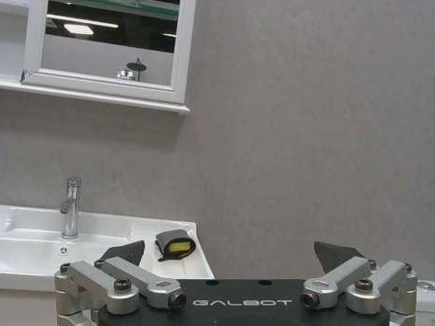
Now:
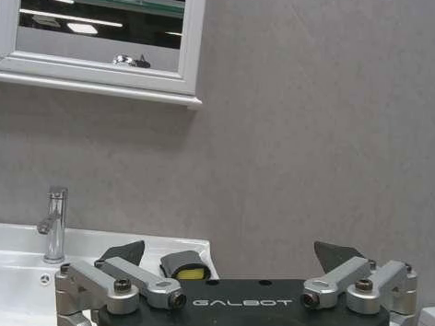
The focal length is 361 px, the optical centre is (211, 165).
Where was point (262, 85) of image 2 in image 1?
[239, 94]
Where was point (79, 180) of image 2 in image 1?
[89, 171]
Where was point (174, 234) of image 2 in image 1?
[167, 217]
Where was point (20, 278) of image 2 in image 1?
[44, 249]
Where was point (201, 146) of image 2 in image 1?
[189, 145]
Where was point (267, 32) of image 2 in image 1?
[244, 51]
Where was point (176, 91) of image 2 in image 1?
[168, 101]
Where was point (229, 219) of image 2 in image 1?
[212, 205]
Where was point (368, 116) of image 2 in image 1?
[327, 120]
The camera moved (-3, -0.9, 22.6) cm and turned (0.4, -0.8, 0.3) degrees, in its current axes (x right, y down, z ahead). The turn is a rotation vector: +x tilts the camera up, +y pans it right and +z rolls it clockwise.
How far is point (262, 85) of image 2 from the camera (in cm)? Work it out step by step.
Same point in image 1: (239, 94)
Lens distortion: small
With the camera's turn undone = (239, 94) rotated by (-0.4, 0.8, -0.3) degrees = (244, 96)
Shift in x = 244 − 262 = -18 px
Pixels from centre = 244 − 211 = 33 px
Depth = (focal length × move right − pixels from centre × move ahead) / shift = (361 × (-3) − 33 × 22.6) / (-18) = (-1083 − 745.8) / (-18) = -1828.8 / (-18) = 101.6 cm
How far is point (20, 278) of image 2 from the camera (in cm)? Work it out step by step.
Same point in image 1: (44, 249)
Lens distortion: small
With the camera's turn undone = (44, 249) rotated by (-0.4, 0.8, -0.3) degrees = (50, 252)
Shift in x = 50 − 20 = 30 px
Pixels from centre = 50 − 211 = -161 px
Depth = (focal length × move right − pixels from centre × move ahead) / shift = (361 × (-3) − (-161) × 22.6) / 30 = (-1083 − (-3638.6)) / 30 = 2555.6 / 30 = 85.2 cm
